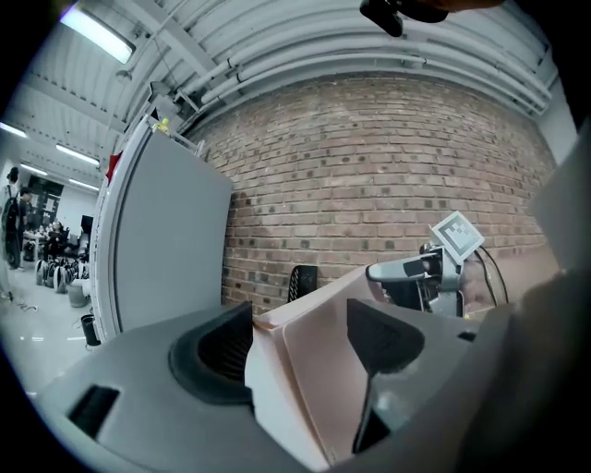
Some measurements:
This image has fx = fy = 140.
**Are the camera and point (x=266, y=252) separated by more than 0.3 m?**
yes

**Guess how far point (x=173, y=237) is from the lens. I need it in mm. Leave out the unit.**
429

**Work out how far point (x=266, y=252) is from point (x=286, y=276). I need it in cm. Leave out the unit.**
15.7

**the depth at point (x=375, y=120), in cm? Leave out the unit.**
58.4

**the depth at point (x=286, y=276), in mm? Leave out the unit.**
629

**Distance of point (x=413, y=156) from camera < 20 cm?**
no

